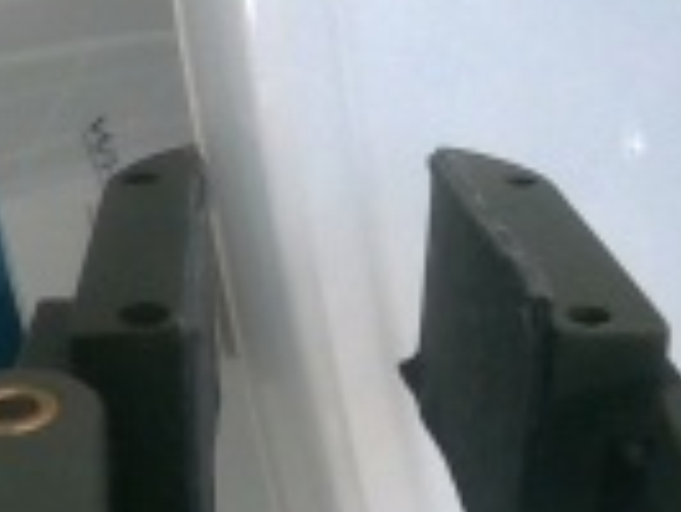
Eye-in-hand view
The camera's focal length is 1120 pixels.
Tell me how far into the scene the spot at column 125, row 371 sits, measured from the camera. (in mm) 79 mm
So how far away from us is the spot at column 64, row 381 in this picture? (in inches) 2.9 in
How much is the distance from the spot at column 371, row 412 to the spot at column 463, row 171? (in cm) 3.2 cm
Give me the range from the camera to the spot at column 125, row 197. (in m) 0.100 m
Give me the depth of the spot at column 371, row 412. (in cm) 12.3 cm
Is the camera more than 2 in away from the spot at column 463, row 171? yes
